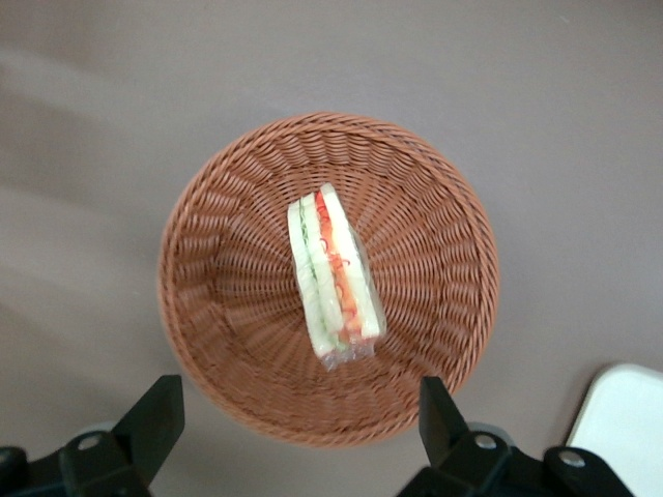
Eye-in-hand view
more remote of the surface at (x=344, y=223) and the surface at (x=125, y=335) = surface at (x=125, y=335)
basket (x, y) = (x=232, y=206)
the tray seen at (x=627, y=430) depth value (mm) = 418
